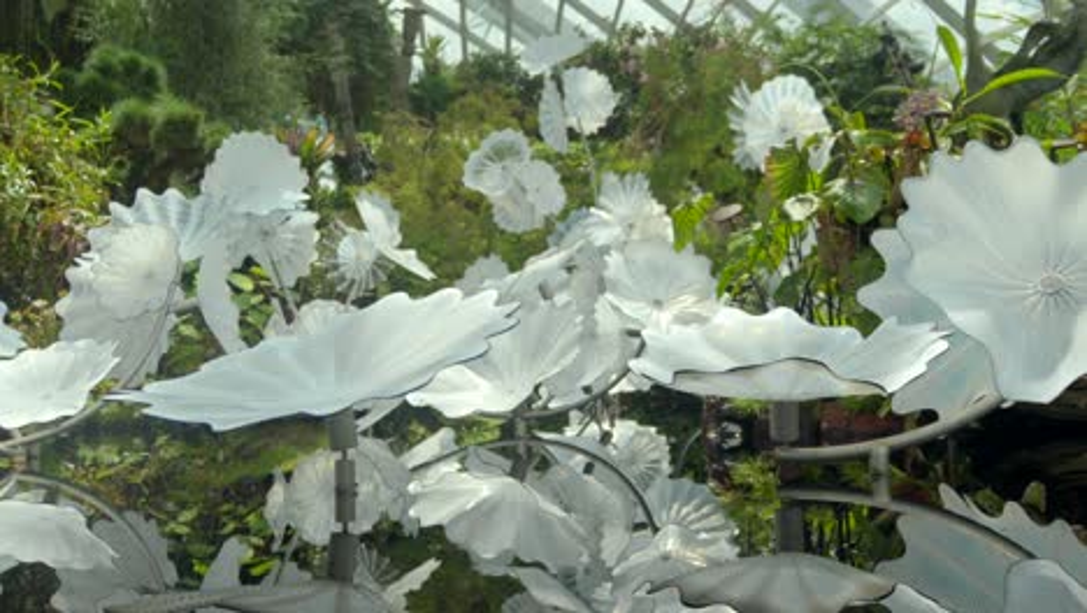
Based on this photo, what's the distance between the white glass flower sculpture near (x=335, y=361) and the metal stem near (x=893, y=440)?
0.94 metres
How far does the camera sit from the metal stem near (x=893, y=440)?
3.86 metres
Roughly how far is the spot at (x=526, y=286) from the spot at (x=1032, y=168) in the actual scene?
1.32 metres
Quick one: depth of the white glass flower sculpture near (x=335, y=361)?
3.87 metres
Estimate the camera's range to the spot at (x=526, y=286).
4.60 metres
